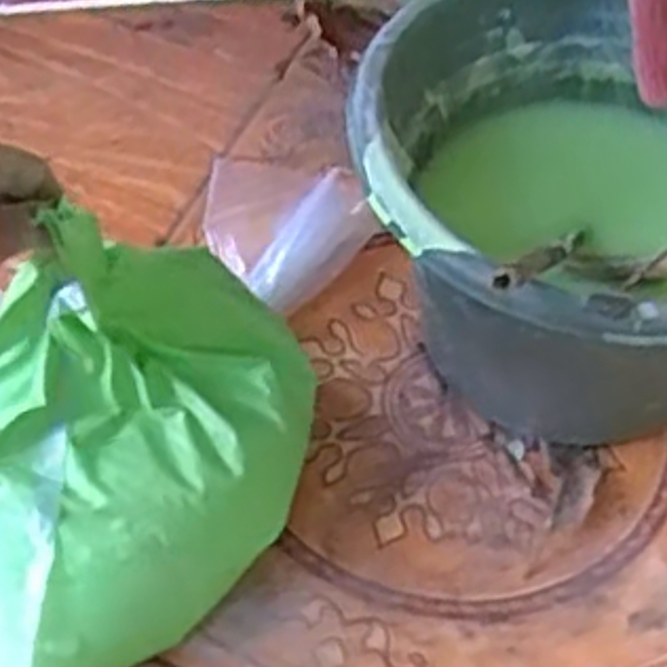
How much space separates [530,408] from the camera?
677 millimetres

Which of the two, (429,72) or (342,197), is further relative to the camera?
(342,197)

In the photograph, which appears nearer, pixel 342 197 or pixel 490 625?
pixel 490 625

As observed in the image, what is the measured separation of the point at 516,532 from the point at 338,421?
114 mm

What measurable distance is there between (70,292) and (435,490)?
22.4 centimetres

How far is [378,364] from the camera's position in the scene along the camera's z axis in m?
0.71

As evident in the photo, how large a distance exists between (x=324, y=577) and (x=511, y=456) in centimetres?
12.3

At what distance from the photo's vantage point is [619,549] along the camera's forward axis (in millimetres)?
650

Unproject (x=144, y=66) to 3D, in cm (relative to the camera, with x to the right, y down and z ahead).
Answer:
(-12.9, -18.2, 86.1)

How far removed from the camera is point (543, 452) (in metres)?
0.68

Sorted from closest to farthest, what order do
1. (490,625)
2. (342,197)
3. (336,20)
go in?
(490,625), (342,197), (336,20)

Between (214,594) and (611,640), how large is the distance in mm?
195

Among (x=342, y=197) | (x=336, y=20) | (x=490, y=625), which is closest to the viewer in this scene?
(x=490, y=625)

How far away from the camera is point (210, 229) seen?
77.2cm

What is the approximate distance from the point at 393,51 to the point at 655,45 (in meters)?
0.13

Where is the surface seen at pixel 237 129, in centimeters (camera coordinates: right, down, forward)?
(-6.3, -13.3, 82.7)

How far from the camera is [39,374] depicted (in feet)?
2.00

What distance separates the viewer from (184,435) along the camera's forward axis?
61.8 cm

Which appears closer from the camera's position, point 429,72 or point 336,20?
point 429,72

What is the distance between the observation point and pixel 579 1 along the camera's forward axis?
2.263 feet

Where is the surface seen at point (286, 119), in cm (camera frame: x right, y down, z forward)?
(-3.1, -13.9, 82.5)

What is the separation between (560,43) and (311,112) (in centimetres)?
18.1

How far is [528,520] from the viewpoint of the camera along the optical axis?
0.66 metres
